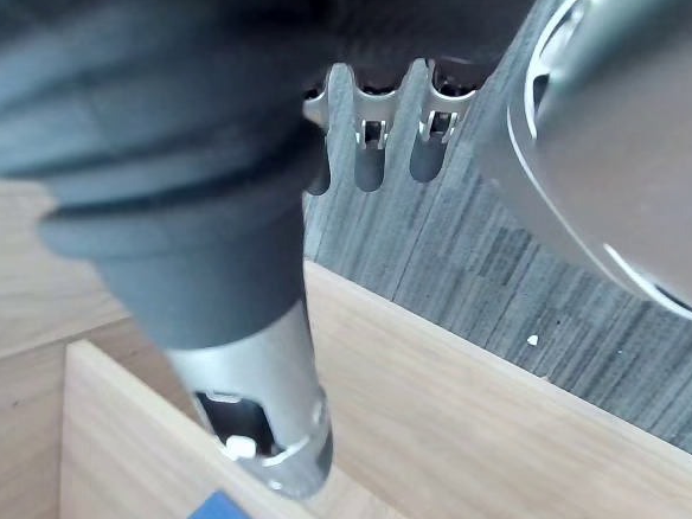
Could you check which is nearer to the camera, the point at (153, 457) or the point at (620, 364)?
The point at (153, 457).
How much distance separates the camera from the point at (100, 340)?
37.3 centimeters.
is the point at (200, 479) further away than 20 centimeters from cam
Yes or no?
Yes.
please estimate depth for the point at (532, 358)
61.1 centimeters.
Could you estimate how far the point at (654, 512) is from the camera?
51.4 centimeters.
Find the distance between the point at (106, 443) and the camera.
33.2 centimeters.
Please give distance of the point at (532, 358) from the point at (200, 479).
54.0 centimeters.
Say how far the point at (100, 340) is from the point at (153, 457).
14.7 centimeters.
